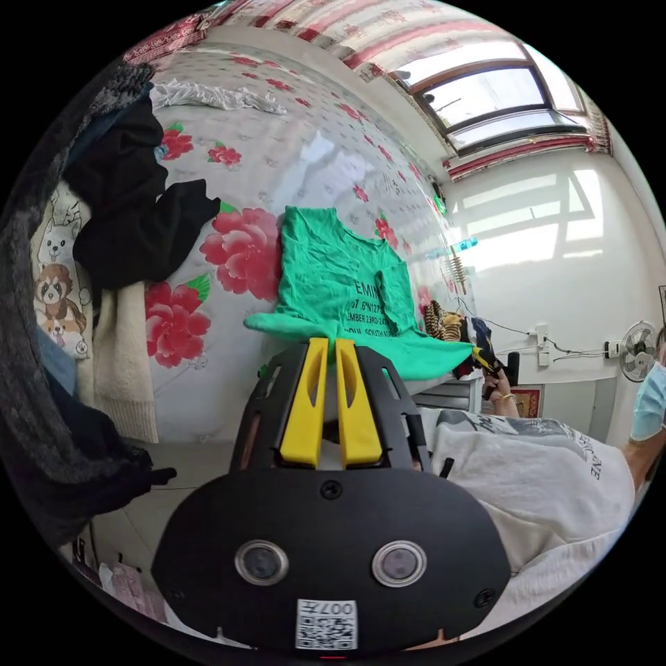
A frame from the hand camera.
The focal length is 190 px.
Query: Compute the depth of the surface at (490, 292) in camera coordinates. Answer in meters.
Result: 1.387
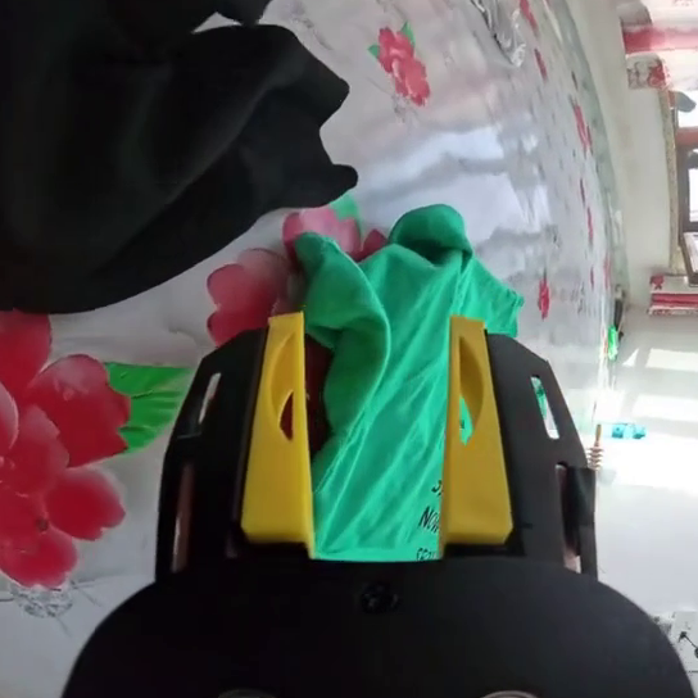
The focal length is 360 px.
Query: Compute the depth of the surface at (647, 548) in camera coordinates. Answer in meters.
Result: 1.154
